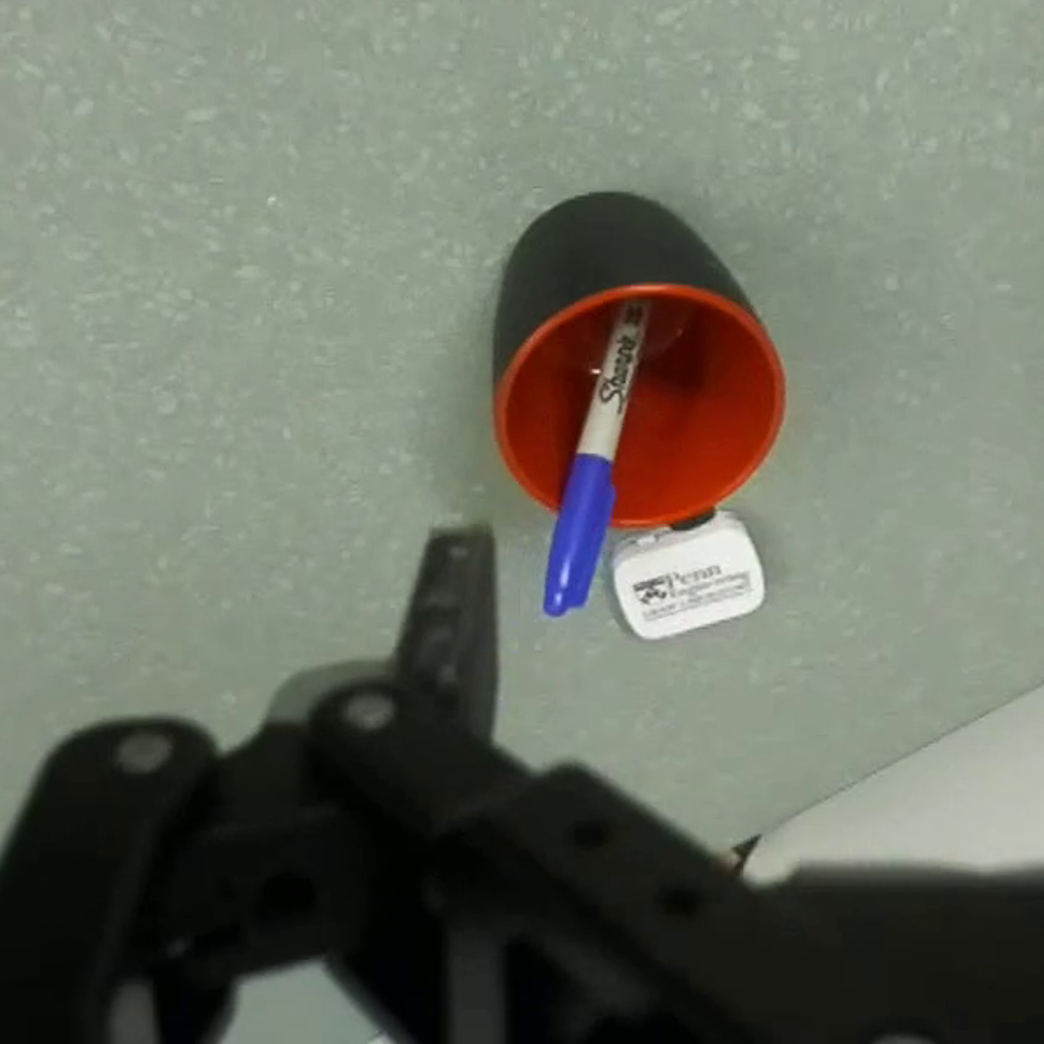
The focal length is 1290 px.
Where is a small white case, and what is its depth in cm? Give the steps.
Position in the image: (689, 577)
Edges: (615, 597), (759, 554)
Span in the image = sqrt((759 - 615)^2 + (597 - 554)^2) = 150 px
True span ≈ 6.1 cm
Distance = focal length * true span / span in the image = 1290 * 6.1 / 150 = 52.5 cm
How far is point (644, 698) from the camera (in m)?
0.588
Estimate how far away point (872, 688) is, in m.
0.598
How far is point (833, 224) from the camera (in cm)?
46.0
